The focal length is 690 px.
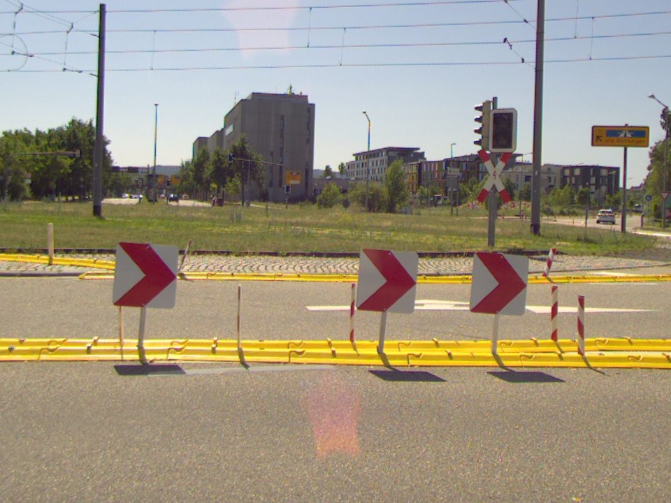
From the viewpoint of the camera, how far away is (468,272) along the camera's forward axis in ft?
36.2

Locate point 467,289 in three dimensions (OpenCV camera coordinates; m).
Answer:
(1.79, 0.49, 9.41)

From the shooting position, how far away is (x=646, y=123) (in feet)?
83.9

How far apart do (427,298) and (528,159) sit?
11.1 metres

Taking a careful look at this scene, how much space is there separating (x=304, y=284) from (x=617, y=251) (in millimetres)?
9219

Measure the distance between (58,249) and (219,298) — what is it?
5995mm

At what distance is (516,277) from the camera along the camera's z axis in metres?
6.08

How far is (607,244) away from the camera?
17.9 meters

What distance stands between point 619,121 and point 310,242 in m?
17.5

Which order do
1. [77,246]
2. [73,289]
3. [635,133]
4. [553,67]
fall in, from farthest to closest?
[635,133]
[553,67]
[77,246]
[73,289]

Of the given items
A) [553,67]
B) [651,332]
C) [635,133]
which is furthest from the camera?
[635,133]

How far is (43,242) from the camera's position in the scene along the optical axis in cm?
1174

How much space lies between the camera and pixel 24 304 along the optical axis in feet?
23.1

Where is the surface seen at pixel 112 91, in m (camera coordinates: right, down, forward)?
(-9.44, -6.50, 28.63)

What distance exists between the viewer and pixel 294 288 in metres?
8.78

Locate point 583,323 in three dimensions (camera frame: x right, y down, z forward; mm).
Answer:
(2368, 657, 6683)

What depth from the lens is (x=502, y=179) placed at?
53.6 feet

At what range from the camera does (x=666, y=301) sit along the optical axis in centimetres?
921

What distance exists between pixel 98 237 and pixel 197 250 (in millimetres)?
7161

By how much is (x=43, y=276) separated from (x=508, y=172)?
433 inches

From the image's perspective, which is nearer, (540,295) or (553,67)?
(540,295)

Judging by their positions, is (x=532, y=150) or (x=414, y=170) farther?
(x=414, y=170)

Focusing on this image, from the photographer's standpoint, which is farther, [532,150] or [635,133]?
[635,133]
